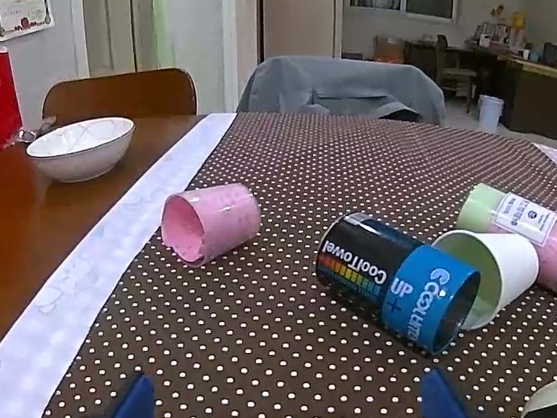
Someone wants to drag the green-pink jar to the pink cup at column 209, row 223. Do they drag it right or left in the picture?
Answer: Left
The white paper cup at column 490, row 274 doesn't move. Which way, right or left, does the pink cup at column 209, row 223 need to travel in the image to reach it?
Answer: Right
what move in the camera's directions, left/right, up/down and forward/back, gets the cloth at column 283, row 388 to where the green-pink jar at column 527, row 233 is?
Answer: 215 mm right; 106 mm up; 65 mm forward
